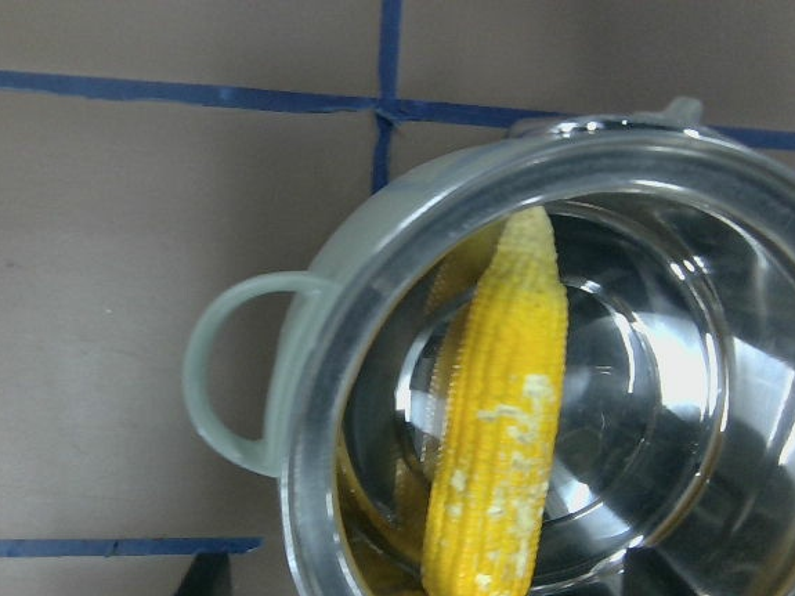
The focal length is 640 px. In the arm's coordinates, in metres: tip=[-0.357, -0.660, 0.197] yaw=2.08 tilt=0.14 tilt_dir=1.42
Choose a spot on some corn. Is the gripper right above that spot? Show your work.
Corn: at (503, 393)
Where the gripper would land: (362, 391)
Gap right in the picture ≈ 0.056 m
Gap up in the picture ≈ 0.010 m
Picture right, in the arm's axes = (cos(yaw), sin(yaw)) = (cos(2.08), sin(2.08)) = (-0.487, 0.873)
Picture up, in the arm's axes = (-sin(yaw), cos(yaw)) = (-0.873, -0.487)
Move = gap right · picture right + gap up · picture up = 0.056 · (-0.487, 0.873) + 0.010 · (-0.873, -0.487) = (-0.036, 0.044) m
Goal = tip + move = (-0.357, -0.660) + (-0.036, 0.044) = (-0.393, -0.616) m
Distance to move = √((-0.036)² + 0.044²) = 0.057 m
Lined up (within 0.02 m)? 0.057 ≥ 0.02, so no
